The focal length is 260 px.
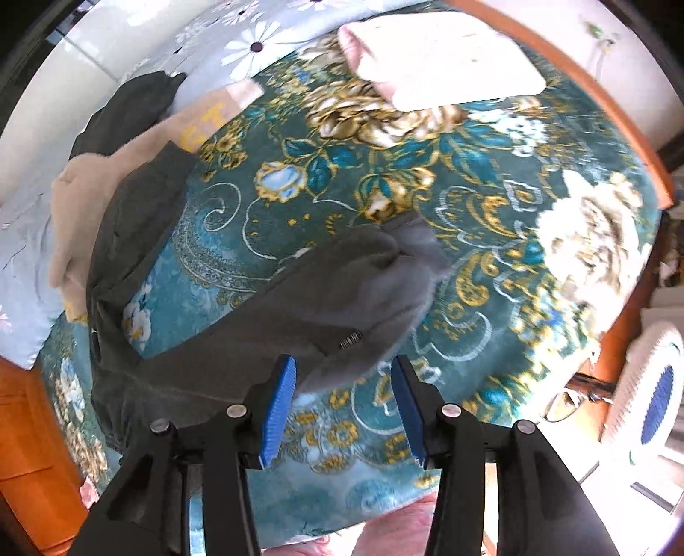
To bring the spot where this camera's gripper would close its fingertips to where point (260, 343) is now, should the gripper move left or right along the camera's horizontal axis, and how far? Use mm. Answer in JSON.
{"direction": "left", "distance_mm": 94}

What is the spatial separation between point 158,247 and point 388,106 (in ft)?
1.41

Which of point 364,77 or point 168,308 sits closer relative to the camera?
point 364,77

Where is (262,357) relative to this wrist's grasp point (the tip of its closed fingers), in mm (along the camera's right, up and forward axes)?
(-92, -37, 162)

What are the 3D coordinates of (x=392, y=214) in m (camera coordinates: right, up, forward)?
(0.062, 0.094, 0.303)

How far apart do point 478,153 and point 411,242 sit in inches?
6.83

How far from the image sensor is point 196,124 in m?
0.36

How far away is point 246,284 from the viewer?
1.088ft

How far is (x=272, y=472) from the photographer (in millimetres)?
297

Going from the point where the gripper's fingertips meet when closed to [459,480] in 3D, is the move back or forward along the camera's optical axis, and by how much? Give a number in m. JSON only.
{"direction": "back", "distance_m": 0.079}

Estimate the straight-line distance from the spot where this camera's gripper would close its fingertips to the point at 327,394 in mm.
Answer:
184

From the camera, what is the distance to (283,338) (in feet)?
0.95

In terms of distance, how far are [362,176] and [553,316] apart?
0.991ft

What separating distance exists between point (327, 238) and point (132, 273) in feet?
1.15

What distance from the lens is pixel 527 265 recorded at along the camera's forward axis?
0.26 meters

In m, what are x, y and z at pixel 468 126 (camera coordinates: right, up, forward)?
(0.186, 0.244, 0.296)

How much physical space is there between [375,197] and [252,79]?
1.213 feet

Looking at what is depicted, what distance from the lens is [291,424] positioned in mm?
297

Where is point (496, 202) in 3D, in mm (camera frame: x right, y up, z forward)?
(197, 116, 280)

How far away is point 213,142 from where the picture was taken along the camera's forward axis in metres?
0.37

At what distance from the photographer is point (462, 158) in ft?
0.96

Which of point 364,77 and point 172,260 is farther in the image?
point 172,260

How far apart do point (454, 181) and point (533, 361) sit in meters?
0.24

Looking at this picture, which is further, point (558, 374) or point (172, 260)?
point (172, 260)

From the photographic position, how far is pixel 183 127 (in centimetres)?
34.7
